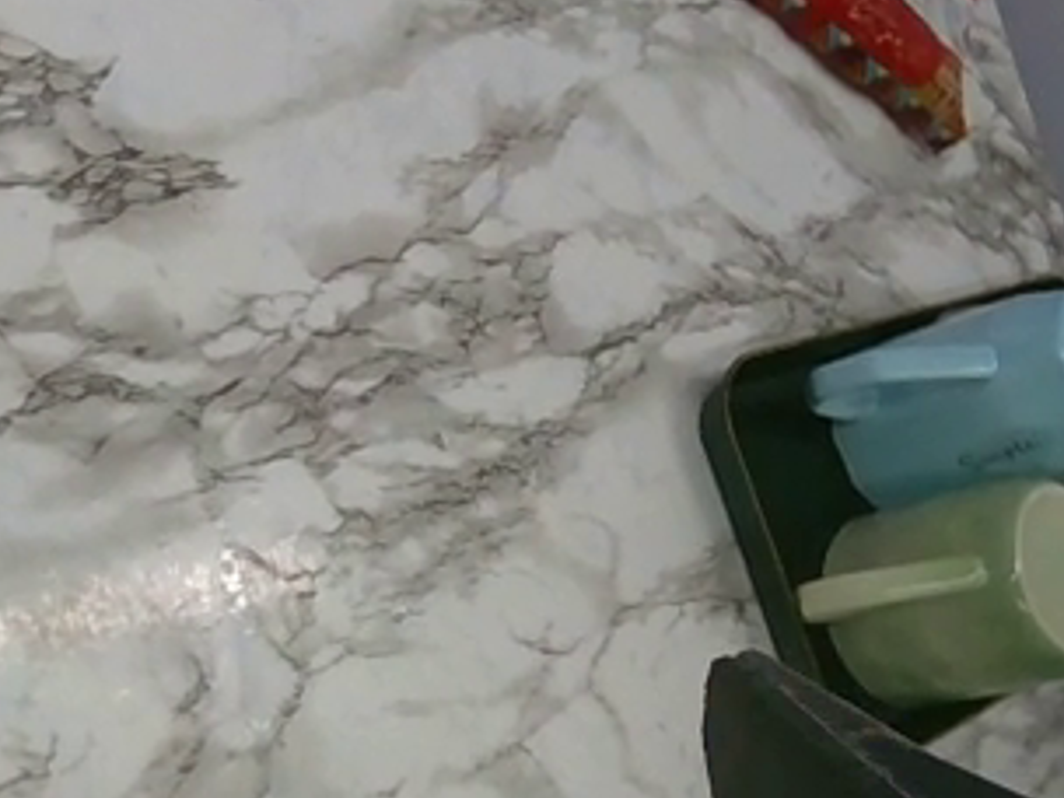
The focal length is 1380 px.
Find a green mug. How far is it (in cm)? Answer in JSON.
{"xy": [981, 593], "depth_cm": 52.7}
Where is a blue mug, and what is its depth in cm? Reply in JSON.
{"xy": [1013, 386], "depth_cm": 55.6}
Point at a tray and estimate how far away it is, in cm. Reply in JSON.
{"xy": [789, 498], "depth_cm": 59.8}
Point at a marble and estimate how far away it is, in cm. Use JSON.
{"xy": [159, 85], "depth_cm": 47.8}
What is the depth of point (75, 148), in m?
0.45
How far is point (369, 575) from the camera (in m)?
0.48
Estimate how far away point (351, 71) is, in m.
0.53
